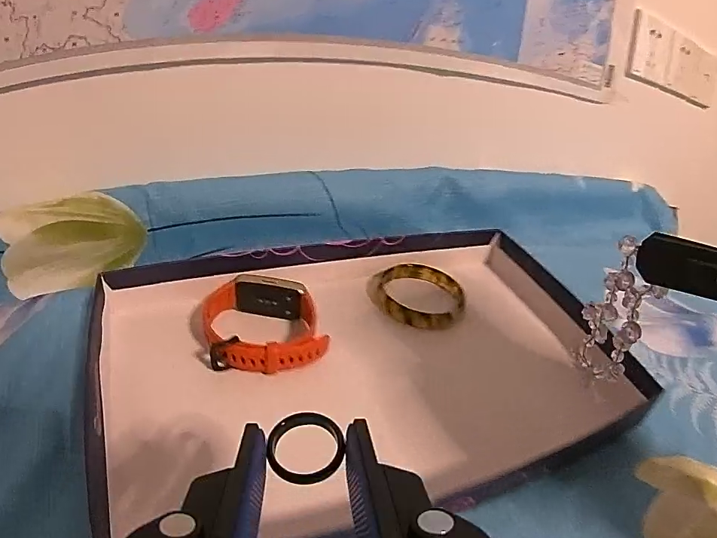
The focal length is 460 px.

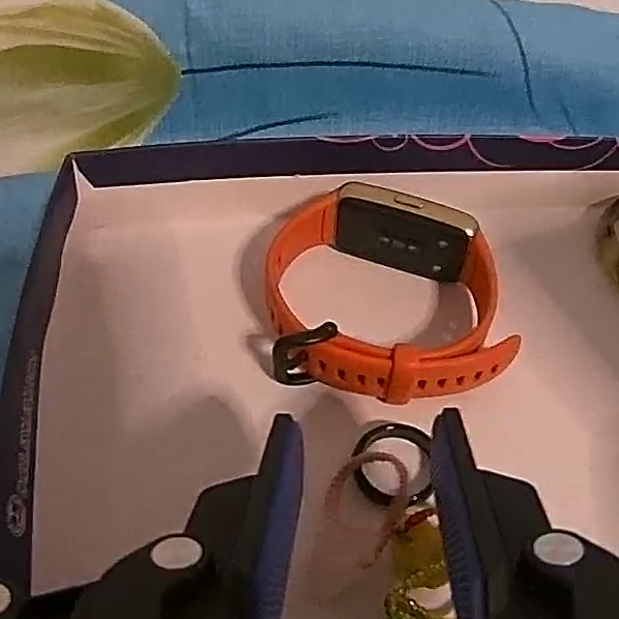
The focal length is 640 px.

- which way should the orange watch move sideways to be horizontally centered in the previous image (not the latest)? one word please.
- Right.
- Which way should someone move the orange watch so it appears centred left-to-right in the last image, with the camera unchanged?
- Left.
